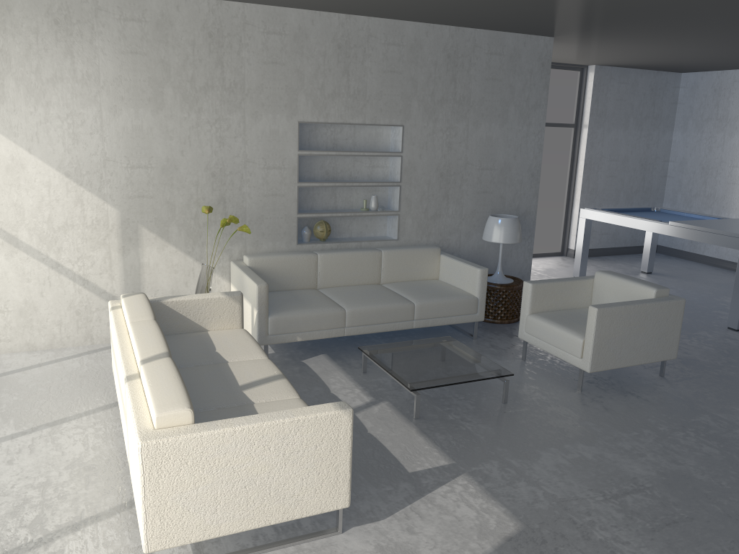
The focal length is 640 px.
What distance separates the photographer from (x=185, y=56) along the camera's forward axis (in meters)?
4.58

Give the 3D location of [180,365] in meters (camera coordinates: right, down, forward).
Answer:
(-1.02, 0.48, 3.46)

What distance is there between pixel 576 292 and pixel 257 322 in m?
2.38

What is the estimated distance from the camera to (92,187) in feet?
14.8

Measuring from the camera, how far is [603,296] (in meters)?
4.76

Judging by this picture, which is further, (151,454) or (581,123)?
(581,123)

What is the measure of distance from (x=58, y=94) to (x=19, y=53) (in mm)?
322

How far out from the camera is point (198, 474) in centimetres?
230

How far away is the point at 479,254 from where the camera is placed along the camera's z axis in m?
6.03

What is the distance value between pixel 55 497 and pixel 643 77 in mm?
8361

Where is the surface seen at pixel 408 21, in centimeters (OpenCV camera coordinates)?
(32, -208, 521)

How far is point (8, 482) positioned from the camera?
2961 mm

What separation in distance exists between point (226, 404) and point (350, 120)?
2927 mm

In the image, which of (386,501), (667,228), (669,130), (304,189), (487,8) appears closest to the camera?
(386,501)

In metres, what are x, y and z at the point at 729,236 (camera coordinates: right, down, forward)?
(3.19, -0.35, 5.67)

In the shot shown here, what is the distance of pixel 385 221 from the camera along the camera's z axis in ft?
19.0

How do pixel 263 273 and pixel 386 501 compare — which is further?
pixel 263 273

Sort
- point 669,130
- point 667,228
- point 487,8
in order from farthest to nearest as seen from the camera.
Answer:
point 669,130
point 667,228
point 487,8

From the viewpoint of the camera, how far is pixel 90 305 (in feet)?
15.4

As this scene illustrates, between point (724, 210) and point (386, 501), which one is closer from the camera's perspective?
point (386, 501)

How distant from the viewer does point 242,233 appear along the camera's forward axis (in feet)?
16.5

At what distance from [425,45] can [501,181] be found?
1435 millimetres

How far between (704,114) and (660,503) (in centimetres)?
706
